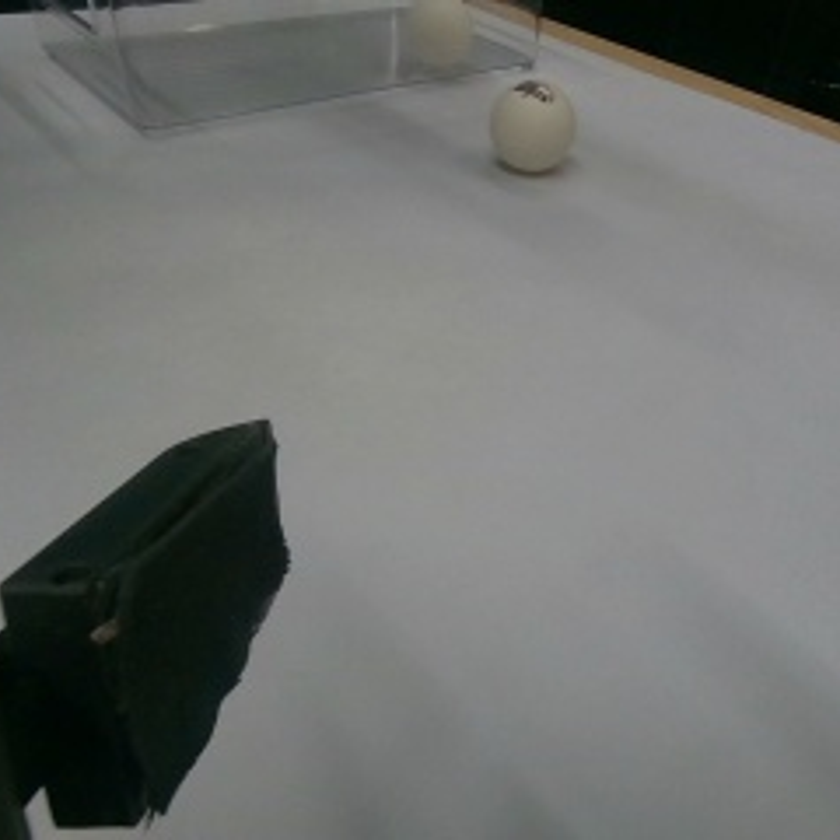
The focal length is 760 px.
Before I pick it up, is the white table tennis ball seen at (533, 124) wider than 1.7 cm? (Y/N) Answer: Y
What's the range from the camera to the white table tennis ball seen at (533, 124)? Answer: Looks like 13.2 in.
